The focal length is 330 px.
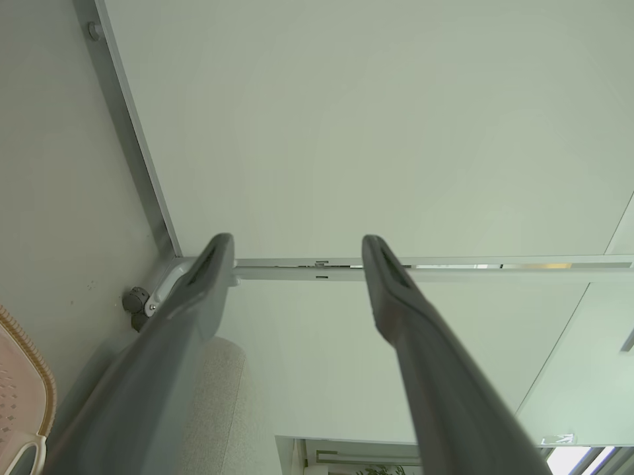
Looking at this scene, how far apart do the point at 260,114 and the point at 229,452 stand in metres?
0.65

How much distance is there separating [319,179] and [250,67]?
0.926 ft

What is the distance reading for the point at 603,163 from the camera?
73.0cm

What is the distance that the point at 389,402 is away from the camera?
130.1 cm

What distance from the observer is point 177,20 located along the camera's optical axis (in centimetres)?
58.0

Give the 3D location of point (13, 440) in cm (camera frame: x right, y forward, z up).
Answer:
(-37.0, 35.5, -25.1)

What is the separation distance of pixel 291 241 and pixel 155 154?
1.327ft

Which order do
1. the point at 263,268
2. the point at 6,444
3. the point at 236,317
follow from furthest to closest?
1. the point at 236,317
2. the point at 263,268
3. the point at 6,444

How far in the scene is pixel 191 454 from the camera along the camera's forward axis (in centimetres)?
50.0

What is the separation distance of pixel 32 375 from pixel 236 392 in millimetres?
344

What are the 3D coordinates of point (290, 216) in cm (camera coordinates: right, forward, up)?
(-6.5, 82.9, 5.5)

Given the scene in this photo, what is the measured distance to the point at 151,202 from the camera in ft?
2.87

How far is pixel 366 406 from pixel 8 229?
1292 millimetres

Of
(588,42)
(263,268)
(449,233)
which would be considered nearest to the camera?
(588,42)

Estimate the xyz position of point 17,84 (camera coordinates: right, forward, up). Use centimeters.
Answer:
(-49.0, 46.7, 25.1)

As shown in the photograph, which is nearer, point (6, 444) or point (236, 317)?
point (6, 444)

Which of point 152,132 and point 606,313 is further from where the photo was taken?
point 606,313

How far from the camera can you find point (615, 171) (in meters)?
0.74

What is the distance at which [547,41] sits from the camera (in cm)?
59.7

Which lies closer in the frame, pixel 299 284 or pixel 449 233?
pixel 449 233

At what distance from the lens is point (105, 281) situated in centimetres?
69.3

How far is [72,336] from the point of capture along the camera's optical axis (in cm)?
59.5

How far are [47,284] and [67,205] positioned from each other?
15.4 cm
